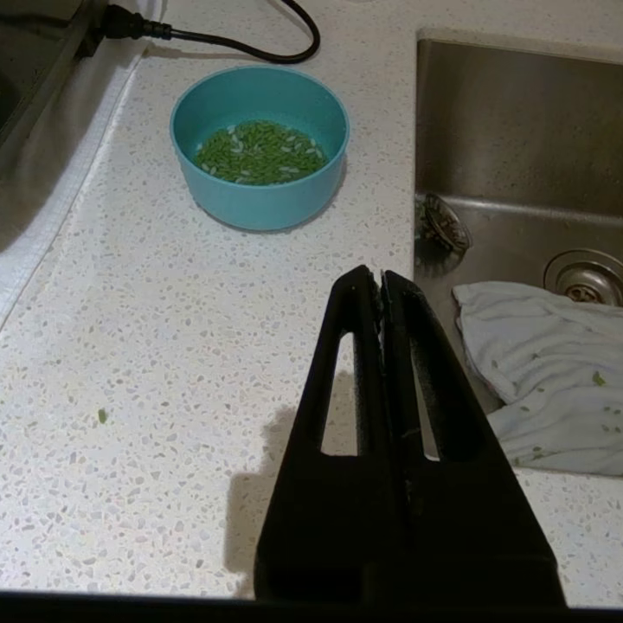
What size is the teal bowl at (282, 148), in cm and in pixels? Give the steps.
Physical size ~ 10.6 cm
Edges: (175, 148), (345, 148)
Size in pixels = 345 - 175 = 170 px
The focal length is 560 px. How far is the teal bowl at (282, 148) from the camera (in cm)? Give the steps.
Distance = focal length * physical size / size in pixels = 560 * 10.6 / 170 = 34.9 cm
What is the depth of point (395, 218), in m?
0.362
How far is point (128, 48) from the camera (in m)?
0.424
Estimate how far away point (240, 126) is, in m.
0.385
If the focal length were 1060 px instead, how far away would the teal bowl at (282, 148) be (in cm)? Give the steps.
Distance = focal length * physical size / size in pixels = 1060 * 10.6 / 170 = 66.1 cm
